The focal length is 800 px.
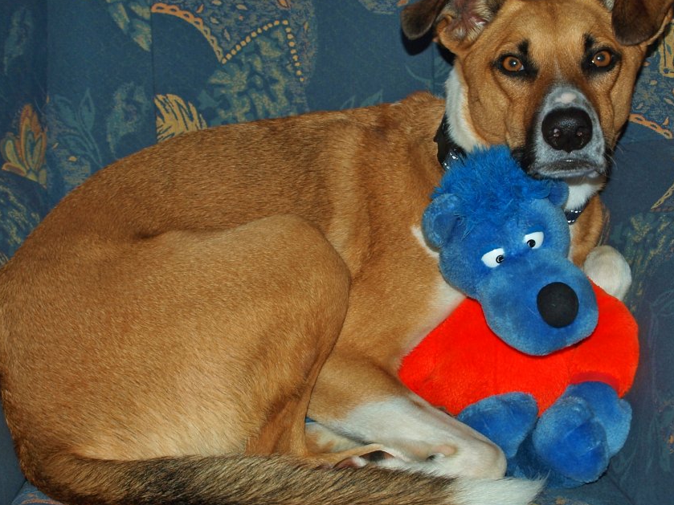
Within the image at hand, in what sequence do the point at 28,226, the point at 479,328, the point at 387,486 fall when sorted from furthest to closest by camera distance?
the point at 28,226, the point at 479,328, the point at 387,486

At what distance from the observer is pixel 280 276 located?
7.85 feet

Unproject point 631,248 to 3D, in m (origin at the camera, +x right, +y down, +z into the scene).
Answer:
(0.98, -0.01, 2.67)

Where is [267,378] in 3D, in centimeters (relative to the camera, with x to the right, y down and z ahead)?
(-20, 36, 229)

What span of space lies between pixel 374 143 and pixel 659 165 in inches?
39.3

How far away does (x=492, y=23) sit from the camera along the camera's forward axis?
9.30 feet

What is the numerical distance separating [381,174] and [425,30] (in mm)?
524

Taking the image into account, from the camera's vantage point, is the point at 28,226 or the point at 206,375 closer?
the point at 206,375

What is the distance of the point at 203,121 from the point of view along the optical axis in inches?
124

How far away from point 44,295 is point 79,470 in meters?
0.53

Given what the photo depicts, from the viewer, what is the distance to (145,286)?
7.70 ft

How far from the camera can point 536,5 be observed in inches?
107

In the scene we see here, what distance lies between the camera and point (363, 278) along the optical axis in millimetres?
2697

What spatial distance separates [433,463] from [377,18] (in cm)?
170

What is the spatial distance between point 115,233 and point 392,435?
1.07 m

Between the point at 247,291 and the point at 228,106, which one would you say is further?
the point at 228,106

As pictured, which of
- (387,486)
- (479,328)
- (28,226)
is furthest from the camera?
(28,226)

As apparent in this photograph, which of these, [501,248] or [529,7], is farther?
[529,7]

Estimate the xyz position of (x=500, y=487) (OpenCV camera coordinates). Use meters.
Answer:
(0.41, 0.59, 2.02)

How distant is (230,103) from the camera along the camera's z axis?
3.13 meters

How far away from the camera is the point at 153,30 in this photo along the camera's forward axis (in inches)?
121

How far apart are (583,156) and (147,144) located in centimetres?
167

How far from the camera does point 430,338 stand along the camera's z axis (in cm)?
263
